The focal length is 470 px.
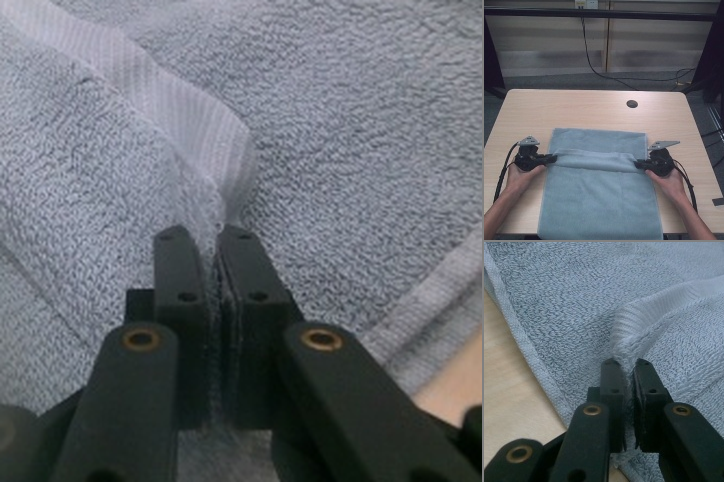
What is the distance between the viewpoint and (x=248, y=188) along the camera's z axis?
124mm

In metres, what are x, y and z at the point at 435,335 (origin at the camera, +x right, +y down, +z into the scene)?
(0.038, 0.019, 0.102)

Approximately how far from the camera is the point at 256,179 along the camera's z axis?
0.128 metres

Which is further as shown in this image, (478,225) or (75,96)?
(75,96)

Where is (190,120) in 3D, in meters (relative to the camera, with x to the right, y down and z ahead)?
(-0.015, -0.034, 0.133)

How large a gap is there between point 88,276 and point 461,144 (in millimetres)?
96

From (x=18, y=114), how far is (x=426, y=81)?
12.7 centimetres

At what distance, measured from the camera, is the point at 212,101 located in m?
0.137

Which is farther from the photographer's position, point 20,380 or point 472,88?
point 472,88

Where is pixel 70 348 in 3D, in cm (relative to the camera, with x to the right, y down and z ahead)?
(-3.8, 2.4, 10.2)

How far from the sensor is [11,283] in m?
0.114

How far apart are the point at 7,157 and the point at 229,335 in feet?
0.324

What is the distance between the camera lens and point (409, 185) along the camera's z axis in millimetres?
118

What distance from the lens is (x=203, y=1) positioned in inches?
7.19

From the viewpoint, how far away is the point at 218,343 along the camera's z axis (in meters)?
0.089

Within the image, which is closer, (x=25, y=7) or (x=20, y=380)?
(x=20, y=380)

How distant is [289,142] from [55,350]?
0.270ft

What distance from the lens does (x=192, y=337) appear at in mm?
76

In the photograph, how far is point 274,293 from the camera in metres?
0.080

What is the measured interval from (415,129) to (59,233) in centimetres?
9.6

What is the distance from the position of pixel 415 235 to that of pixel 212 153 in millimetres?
51
